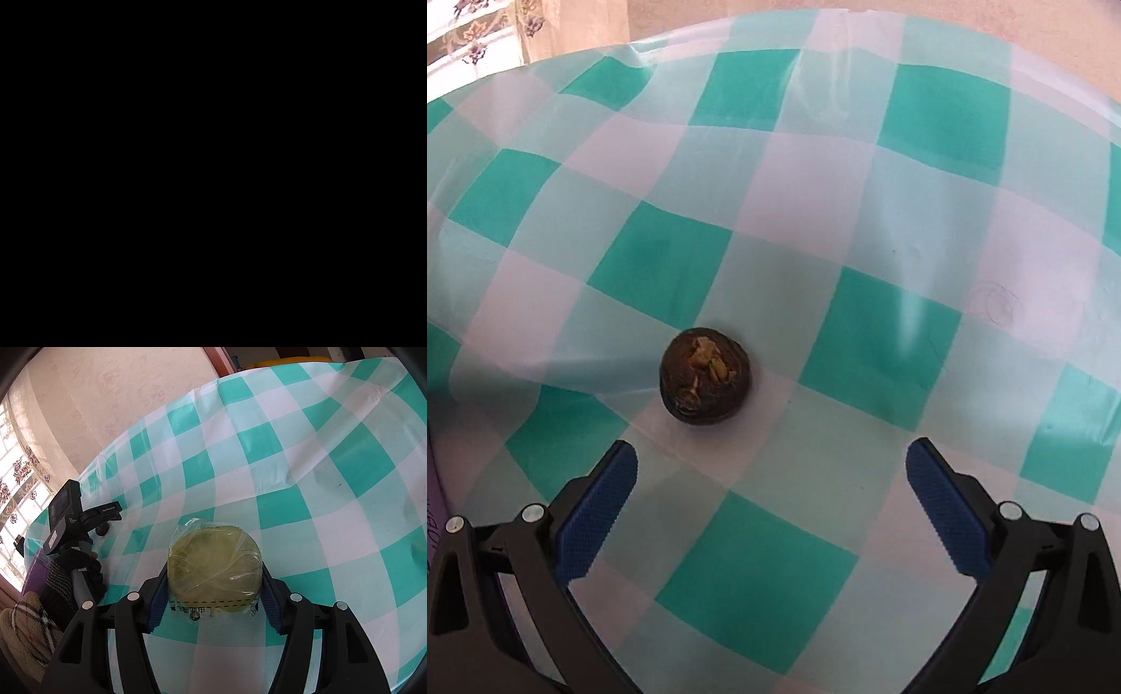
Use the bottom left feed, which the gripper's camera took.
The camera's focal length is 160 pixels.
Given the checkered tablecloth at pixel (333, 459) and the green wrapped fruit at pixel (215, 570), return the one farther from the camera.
the checkered tablecloth
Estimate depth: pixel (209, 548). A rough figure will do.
10cm
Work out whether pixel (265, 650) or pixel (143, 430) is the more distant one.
pixel (143, 430)
